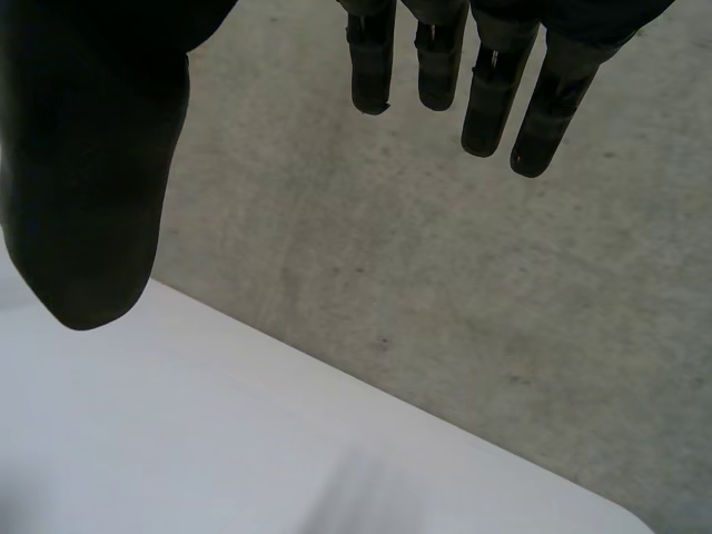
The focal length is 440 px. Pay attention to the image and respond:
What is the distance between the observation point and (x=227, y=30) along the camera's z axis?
2.315 feet

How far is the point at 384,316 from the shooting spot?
687 millimetres

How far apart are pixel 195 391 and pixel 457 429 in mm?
384

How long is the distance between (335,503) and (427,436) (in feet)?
0.71

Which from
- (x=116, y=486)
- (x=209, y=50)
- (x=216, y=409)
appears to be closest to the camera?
(x=116, y=486)

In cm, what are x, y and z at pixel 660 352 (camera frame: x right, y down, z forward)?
(41.1, 11.8, 57.9)

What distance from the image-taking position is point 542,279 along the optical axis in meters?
0.61

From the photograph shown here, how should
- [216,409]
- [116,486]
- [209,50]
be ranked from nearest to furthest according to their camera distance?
[116,486] < [216,409] < [209,50]

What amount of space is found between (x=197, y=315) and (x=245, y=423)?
272 millimetres

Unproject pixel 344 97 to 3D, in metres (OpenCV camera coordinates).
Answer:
(-0.012, -0.252, 0.664)

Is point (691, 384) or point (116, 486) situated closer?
point (116, 486)

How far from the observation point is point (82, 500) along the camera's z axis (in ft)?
1.15

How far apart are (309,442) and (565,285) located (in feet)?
1.31

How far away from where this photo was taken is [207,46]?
0.72m

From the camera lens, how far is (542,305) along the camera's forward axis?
0.61 meters

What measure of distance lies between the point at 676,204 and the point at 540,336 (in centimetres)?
24.2

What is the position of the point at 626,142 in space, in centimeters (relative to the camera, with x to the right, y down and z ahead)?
(35.5, -15.6, 56.1)

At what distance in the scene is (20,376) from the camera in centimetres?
46.2

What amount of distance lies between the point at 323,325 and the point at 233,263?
0.626 ft

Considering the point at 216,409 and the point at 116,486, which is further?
the point at 216,409

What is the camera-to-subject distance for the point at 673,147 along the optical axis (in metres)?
0.55

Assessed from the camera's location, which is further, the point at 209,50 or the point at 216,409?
the point at 209,50

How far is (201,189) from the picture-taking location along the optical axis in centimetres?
75.6
